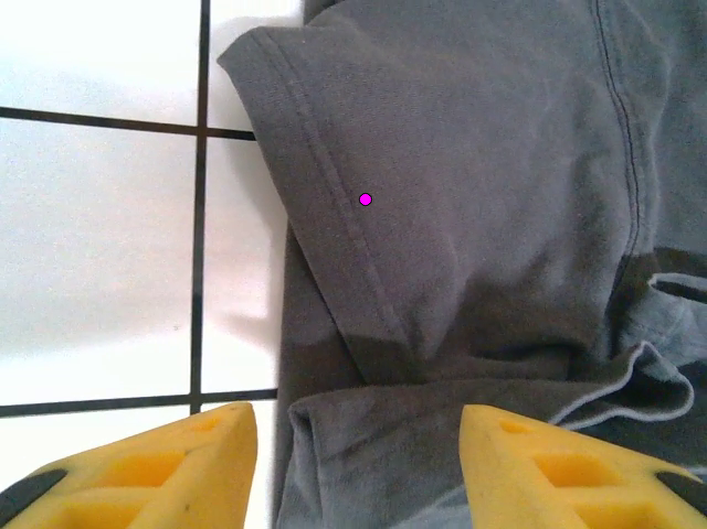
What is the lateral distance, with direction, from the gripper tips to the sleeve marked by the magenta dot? Right: 3 mm
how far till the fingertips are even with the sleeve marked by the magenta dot About 87 mm
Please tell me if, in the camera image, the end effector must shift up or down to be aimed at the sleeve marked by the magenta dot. Up
